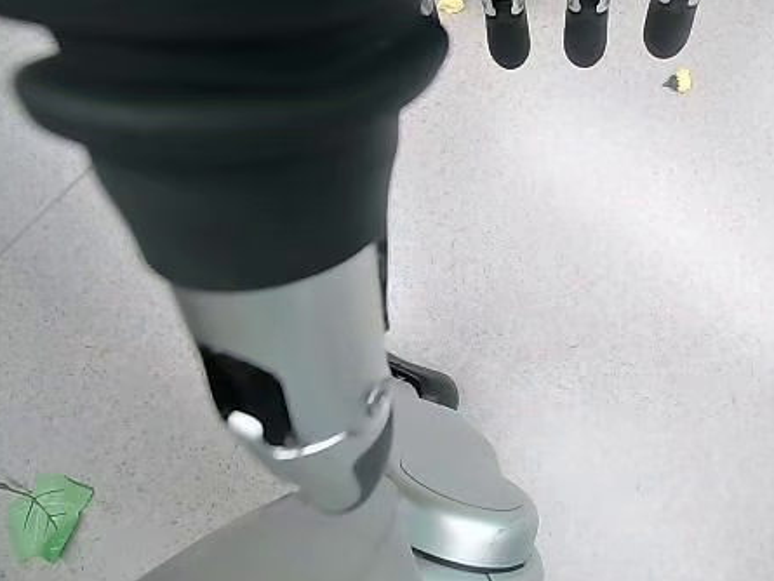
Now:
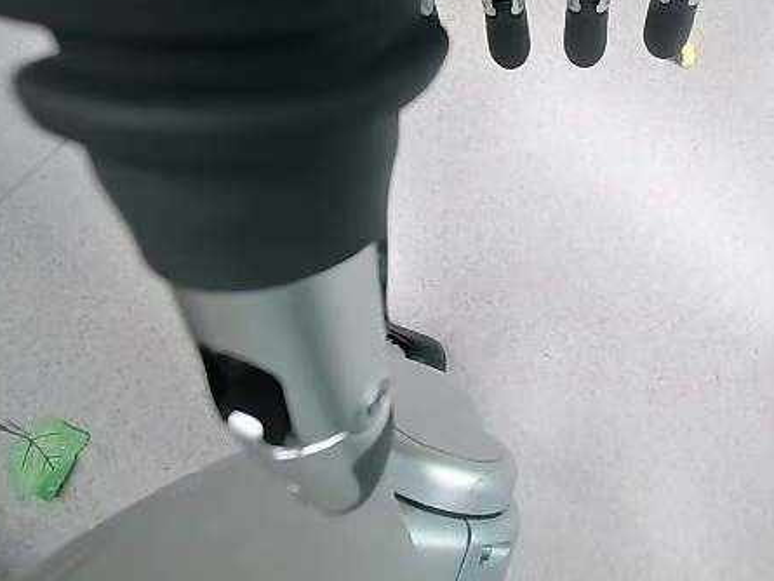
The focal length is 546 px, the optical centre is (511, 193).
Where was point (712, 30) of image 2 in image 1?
[704, 54]
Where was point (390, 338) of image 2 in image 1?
[401, 373]
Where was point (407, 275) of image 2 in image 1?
[416, 310]
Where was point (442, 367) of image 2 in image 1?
[454, 405]
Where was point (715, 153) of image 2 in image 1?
[716, 175]
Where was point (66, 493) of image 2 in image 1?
[71, 553]
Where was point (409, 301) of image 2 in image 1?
[419, 335]
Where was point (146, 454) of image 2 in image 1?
[153, 508]
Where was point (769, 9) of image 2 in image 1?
[758, 34]
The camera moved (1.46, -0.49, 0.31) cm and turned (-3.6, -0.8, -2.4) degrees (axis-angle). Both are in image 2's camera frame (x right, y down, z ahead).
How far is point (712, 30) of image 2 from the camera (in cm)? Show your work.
Same point in image 1: (704, 54)
Lens distortion: small
With the camera's turn undone = (704, 54) rotated by (3.6, 0.8, 2.4) degrees = (723, 25)
Parallax in x = 723 - 712 = 11 px
Pixels from centre = 723 - 511 = 212 px
Depth = (focal length * move right - pixels from centre * move ahead) / parallax = (546 * 1.46 - 212 * 0.31) / 11 = (797.16 - 65.72) / 11 = 731.44 / 11 = 66.5 cm
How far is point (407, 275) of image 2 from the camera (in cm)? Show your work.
Same point in image 1: (416, 310)
Lens distortion: small
With the camera's turn undone = (416, 310) rotated by (3.6, 0.8, 2.4) degrees = (421, 270)
Parallax in x = 421 - 407 = 14 px
Pixels from centre = 421 - 511 = -90 px
Depth = (focal length * move right - pixels from centre * move ahead) / parallax = (546 * 1.46 - (-90) * 0.31) / 14 = (797.16 - (-27.9)) / 14 = 825.06 / 14 = 58.9 cm
